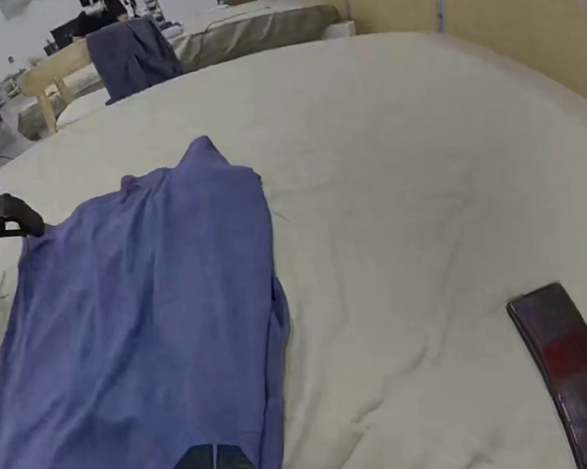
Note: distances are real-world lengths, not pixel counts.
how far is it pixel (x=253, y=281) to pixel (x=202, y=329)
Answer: 6cm
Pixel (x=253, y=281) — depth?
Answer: 29cm
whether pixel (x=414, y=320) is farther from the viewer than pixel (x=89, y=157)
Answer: No
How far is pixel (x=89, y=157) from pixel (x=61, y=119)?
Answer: 80cm
